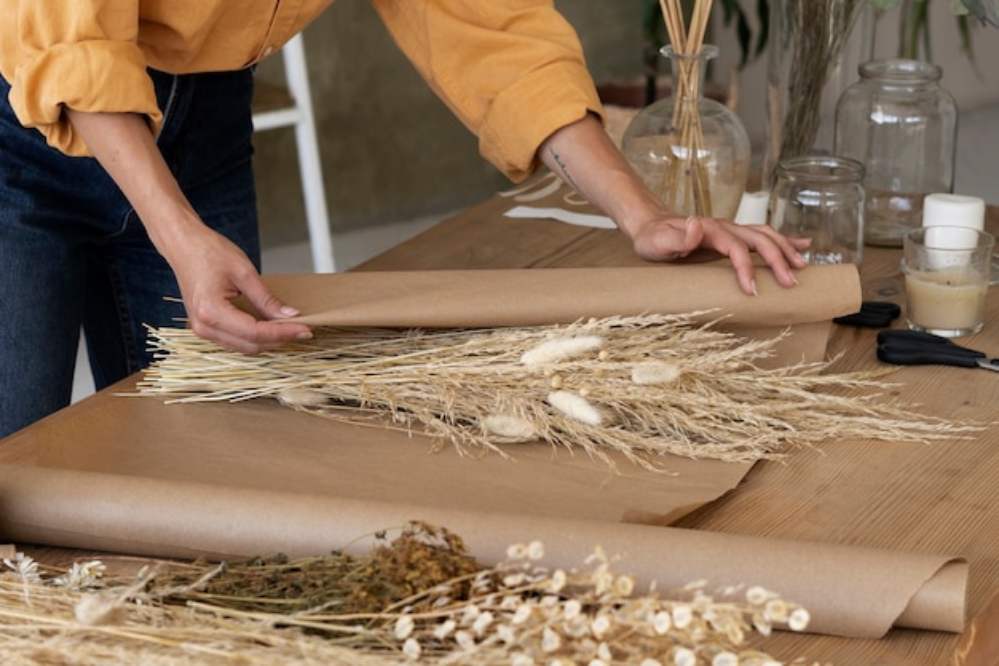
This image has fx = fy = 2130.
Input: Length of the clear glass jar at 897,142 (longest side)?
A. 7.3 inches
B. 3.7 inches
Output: A. 7.3 inches
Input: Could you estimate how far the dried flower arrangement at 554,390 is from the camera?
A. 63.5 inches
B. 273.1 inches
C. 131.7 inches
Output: A. 63.5 inches
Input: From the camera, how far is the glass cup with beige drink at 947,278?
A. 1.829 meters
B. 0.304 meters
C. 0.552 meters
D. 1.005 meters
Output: A. 1.829 meters
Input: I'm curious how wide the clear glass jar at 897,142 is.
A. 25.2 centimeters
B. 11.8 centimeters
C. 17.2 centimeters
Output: B. 11.8 centimeters
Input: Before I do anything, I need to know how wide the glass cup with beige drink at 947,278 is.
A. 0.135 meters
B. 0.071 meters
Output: B. 0.071 meters
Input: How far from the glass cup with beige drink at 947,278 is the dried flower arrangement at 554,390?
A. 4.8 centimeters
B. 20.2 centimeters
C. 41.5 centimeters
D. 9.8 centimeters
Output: C. 41.5 centimeters
